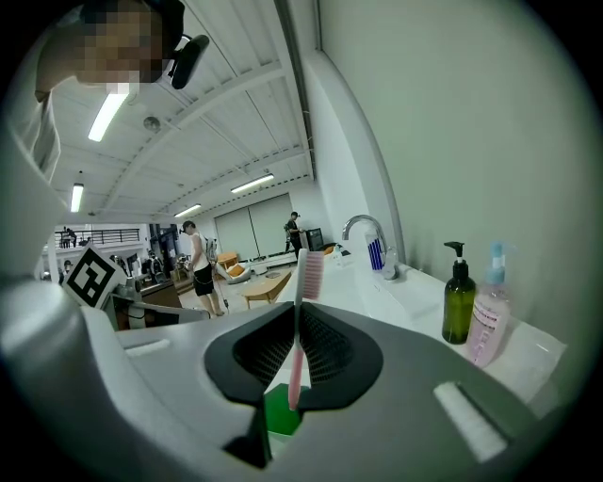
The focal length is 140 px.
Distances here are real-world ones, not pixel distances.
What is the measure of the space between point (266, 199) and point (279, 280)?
317.4 centimetres

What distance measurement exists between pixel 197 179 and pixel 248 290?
10.042 ft

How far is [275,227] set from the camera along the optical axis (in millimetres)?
4508

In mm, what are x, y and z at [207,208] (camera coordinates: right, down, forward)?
(-3346, -988, 4544)

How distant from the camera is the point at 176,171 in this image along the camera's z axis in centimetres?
234.6

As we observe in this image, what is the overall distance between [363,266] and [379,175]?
1.660 ft

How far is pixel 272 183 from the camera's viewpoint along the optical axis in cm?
428.2

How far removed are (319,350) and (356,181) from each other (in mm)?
878

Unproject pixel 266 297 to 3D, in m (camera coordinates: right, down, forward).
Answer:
(-0.427, 0.770, 1.649)

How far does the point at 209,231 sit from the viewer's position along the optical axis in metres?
4.64

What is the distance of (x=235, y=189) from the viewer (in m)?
3.44

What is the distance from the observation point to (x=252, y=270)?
4621 millimetres

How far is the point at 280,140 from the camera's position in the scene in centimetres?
254.2

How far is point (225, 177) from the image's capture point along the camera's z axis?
3195mm

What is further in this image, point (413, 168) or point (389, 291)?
point (413, 168)

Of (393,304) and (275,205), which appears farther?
(275,205)

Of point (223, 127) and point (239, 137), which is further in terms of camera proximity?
point (239, 137)

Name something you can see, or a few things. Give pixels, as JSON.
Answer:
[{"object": "green cup", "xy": [280, 411]}, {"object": "pink toothbrush", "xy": [295, 377]}]
